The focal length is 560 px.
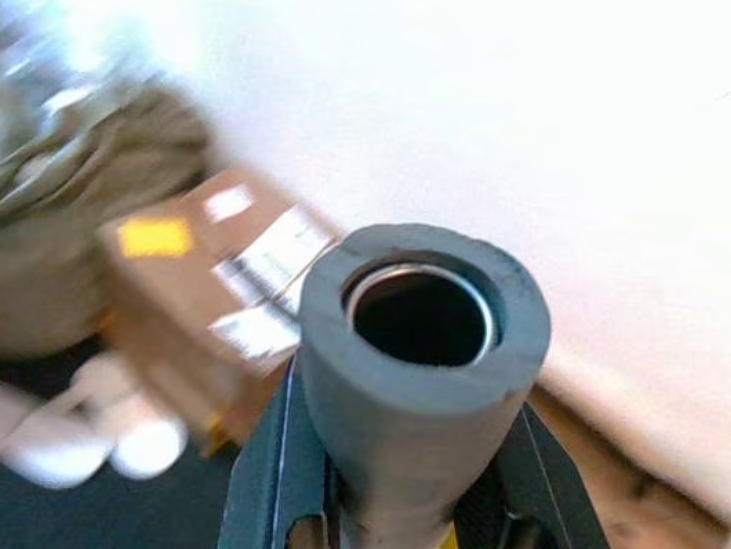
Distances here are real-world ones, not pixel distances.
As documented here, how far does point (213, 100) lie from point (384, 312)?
1016mm

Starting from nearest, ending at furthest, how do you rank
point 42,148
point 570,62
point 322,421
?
point 322,421, point 570,62, point 42,148

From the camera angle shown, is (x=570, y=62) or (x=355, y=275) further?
(x=570, y=62)

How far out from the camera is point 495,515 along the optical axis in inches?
2.90

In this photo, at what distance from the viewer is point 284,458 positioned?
0.07 meters

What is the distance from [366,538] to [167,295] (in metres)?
0.81

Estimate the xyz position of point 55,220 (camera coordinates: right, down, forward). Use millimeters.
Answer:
(-488, -86, 863)

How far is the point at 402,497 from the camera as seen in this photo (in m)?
0.07

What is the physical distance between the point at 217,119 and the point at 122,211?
24.4 centimetres

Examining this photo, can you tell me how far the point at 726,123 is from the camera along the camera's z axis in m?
0.55

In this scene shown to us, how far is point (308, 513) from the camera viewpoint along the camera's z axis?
0.07m

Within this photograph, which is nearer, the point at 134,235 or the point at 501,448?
the point at 501,448

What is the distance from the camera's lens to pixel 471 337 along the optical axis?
7.2 centimetres

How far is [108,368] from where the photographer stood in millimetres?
1036

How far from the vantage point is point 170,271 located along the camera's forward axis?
86.9 centimetres

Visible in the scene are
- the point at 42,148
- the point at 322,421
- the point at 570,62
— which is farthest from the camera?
the point at 42,148

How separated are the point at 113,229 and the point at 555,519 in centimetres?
90.7

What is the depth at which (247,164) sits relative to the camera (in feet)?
3.38

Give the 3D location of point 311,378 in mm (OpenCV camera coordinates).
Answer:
(-6, 12, 65)

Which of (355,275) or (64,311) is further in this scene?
(64,311)

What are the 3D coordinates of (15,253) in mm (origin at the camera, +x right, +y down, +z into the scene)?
(-540, -33, 843)

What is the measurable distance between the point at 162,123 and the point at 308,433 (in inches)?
38.23

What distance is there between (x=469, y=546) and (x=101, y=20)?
1.07 meters
